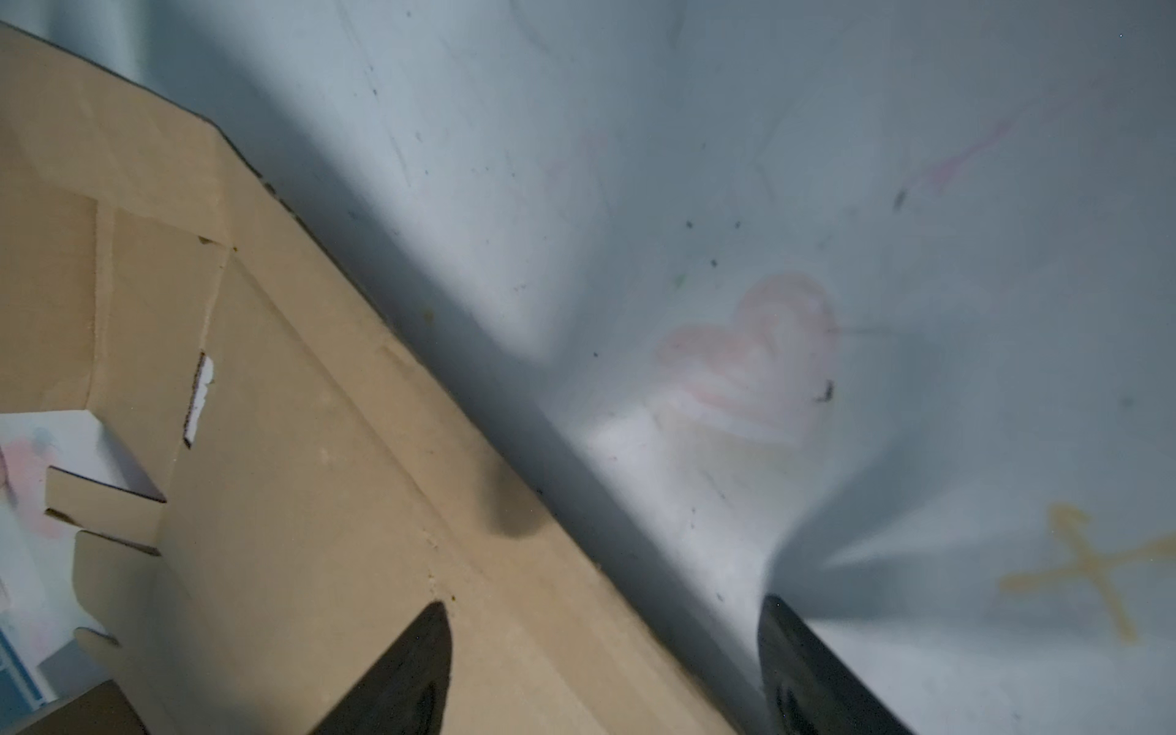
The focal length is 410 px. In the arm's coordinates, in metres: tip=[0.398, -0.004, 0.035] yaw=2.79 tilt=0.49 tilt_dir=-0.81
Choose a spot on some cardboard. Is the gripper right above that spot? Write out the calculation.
Cardboard: pixel (316, 527)
Spot straight below the gripper: (627, 563)
Error right in the picture ≈ -0.124 m
Error up in the picture ≈ -0.017 m (measured in the arm's xy plane; from this camera angle, the point appears above the landing spot)
Picture right, in the arm's axes = (cos(yaw), sin(yaw)) = (cos(2.79), sin(2.79)) = (-0.939, 0.344)
Picture up, in the arm's axes = (-sin(yaw), cos(yaw)) = (-0.344, -0.939)
Move = error right × picture right + error up × picture up = -0.124 × (-0.939, 0.344) + (-0.017) × (-0.344, -0.939) = (0.122, -0.027) m
Target = tip + move = (0.398, -0.004) + (0.122, -0.027) = (0.520, -0.031) m
Distance to move = √(0.122² + (-0.027)²) = 0.125 m
Lined up (within 0.02 m)? 0.125 ≥ 0.02, so no
